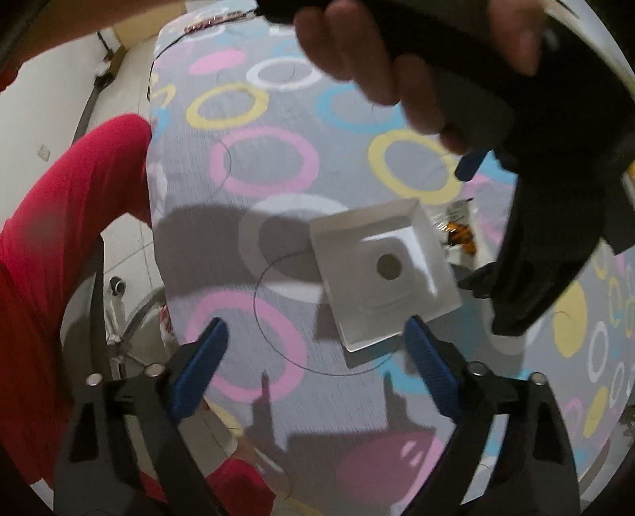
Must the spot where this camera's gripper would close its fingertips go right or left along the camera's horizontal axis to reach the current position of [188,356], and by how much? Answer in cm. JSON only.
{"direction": "left", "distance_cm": 5.2}

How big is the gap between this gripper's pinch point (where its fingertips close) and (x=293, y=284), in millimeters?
69

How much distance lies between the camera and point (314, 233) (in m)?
0.203

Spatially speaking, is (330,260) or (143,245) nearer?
(330,260)

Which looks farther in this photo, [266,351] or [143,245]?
[143,245]

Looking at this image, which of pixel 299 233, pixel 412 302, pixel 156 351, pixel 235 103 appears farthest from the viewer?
pixel 156 351

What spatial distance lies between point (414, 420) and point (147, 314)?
2.478 feet

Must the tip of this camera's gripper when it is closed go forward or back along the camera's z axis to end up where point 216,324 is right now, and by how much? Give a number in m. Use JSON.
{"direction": "back", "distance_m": 0.025}

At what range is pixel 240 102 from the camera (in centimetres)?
25.6

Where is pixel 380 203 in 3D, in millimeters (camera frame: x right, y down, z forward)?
(58, -48, 217)

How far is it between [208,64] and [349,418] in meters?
0.523

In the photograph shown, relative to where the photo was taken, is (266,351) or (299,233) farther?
(299,233)

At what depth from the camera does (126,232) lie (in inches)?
26.83

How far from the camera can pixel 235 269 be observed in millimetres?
198

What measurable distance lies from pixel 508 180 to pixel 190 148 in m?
0.395

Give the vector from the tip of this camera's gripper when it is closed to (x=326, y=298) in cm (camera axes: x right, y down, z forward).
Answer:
(0.6, -0.3, 6.1)

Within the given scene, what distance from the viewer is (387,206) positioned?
0.204 meters

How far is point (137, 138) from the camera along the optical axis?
0.803ft

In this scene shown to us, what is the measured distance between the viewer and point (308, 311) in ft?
0.617

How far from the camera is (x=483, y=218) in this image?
217 mm

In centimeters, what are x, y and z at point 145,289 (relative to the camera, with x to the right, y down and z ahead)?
(-54.5, 11.1, 63.0)

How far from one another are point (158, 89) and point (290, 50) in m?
0.238

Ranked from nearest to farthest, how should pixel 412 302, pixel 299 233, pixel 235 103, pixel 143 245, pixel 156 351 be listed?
pixel 412 302
pixel 299 233
pixel 235 103
pixel 156 351
pixel 143 245

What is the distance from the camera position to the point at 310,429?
6.36 inches

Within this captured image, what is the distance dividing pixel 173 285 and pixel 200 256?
0.134 ft

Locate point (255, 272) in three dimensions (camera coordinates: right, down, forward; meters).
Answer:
(-0.051, 0.014, 0.197)

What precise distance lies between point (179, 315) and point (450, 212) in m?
0.280
